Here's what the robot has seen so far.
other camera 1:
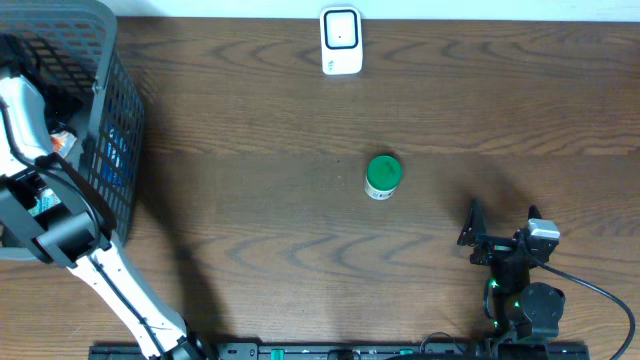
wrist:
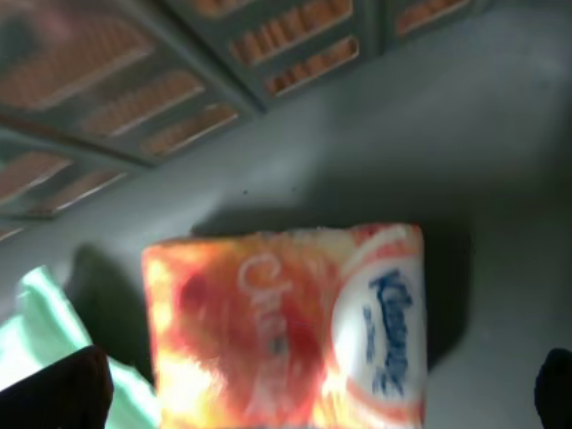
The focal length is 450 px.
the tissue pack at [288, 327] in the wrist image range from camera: 11 cm
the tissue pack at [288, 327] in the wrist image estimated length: 7 cm
